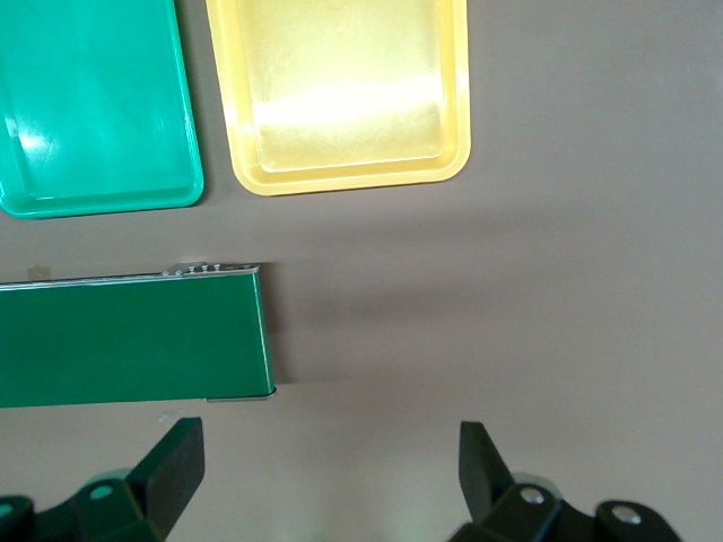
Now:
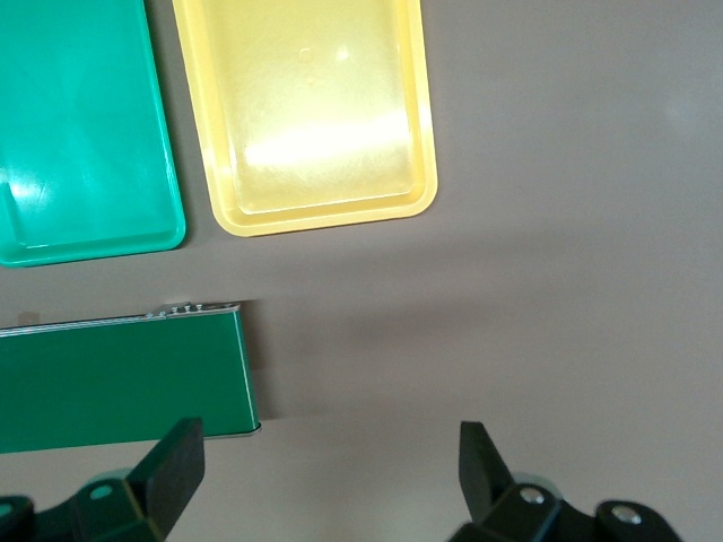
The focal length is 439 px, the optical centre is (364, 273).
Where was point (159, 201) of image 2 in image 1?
[176, 155]
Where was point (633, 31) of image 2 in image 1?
out of view
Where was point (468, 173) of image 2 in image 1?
[502, 137]
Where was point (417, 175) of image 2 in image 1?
[449, 138]
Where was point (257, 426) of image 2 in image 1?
[272, 390]
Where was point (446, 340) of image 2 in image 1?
[468, 311]
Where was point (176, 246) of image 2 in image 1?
[193, 203]
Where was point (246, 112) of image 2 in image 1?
[271, 62]
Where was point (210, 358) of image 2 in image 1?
[228, 320]
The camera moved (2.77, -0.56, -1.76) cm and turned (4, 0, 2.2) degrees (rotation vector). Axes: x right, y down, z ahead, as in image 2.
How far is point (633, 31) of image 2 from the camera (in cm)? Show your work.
Match in image 1: out of view, so can't triangulate
Estimated depth ≈ 48.8 cm
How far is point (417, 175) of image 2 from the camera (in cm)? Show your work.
Match in image 1: (449, 138)
Lens distortion: small
Corrected for the turn = (449, 138) rotated by (-4, 0, -2.2) degrees = (443, 168)
Parallax in x = 443 − 417 = 26 px
Pixels from centre = 443 − 364 = 79 px
Depth = (focal length × move right − pixels from centre × move ahead) / parallax = (439 × 2.77 − 79 × (-1.76)) / 26 = (1216.03 − (-139.04)) / 26 = 1355.07 / 26 = 52.1 cm
